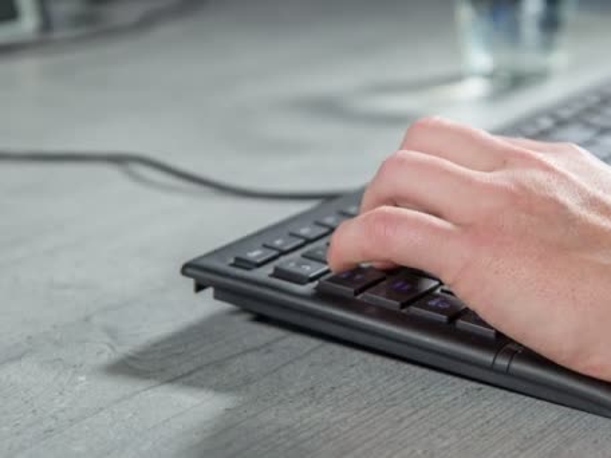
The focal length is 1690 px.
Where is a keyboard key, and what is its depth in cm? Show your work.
Position in the image: (399, 291)
Opposite edges: (362, 299), (437, 281)
Size in pixels = √((437 - 362)² + (299 - 281)²) = 77 px
True size ≈ 2.0 cm
Depth = focal length · true size / size in pixels = 1690 · 2.0 / 77 = 43.9 cm
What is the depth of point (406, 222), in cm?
44.0
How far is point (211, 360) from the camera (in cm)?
43.8
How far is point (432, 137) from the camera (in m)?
0.477
